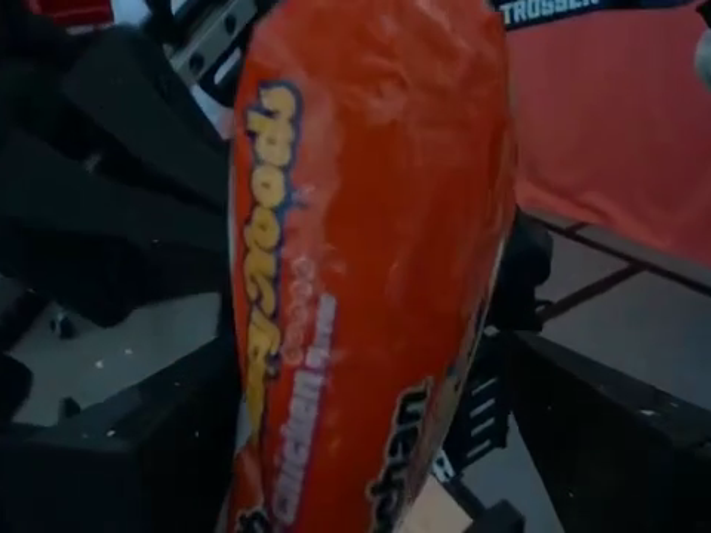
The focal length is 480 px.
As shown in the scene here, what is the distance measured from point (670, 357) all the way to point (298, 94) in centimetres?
193.5

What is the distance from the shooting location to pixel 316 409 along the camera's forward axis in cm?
6.9

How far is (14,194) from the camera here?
112 millimetres

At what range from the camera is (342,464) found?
0.07m

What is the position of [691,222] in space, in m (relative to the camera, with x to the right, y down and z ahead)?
(1.422, -0.185, 2.050)

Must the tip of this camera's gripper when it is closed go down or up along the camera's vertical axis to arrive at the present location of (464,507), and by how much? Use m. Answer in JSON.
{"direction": "down", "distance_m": 0.233}

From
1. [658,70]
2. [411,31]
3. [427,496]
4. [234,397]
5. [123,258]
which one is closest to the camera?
[411,31]

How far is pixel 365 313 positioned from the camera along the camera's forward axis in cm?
6.6

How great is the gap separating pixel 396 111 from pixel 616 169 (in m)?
2.53

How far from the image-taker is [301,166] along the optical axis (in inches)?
2.52

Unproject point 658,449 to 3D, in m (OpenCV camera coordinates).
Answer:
(0.040, 0.024, 0.063)

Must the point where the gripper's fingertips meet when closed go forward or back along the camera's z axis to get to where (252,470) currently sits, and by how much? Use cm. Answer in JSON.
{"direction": "back", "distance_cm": 3.3}

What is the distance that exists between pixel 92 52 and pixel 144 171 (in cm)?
3.8

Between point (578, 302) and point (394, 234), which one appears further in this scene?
point (578, 302)

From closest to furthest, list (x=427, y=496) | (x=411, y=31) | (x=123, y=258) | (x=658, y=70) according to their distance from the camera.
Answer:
(x=411, y=31) < (x=123, y=258) < (x=427, y=496) < (x=658, y=70)

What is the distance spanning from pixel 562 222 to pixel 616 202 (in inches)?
12.73

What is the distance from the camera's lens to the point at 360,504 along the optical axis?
7.4 cm

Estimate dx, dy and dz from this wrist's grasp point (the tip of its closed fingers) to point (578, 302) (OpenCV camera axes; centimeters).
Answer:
(89.5, 12.7, 184.5)

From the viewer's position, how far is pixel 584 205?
2482 millimetres

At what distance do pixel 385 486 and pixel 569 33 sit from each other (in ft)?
8.36

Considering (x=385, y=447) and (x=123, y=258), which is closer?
(x=385, y=447)

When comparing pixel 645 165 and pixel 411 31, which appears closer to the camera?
pixel 411 31

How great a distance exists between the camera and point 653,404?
70 millimetres

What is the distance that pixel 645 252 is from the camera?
2234 millimetres

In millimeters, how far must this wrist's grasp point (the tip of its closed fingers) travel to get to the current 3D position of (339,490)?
41

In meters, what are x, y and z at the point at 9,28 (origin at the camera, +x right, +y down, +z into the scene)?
(-0.099, -0.068, 0.134)

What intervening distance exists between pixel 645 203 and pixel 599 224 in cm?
27.6
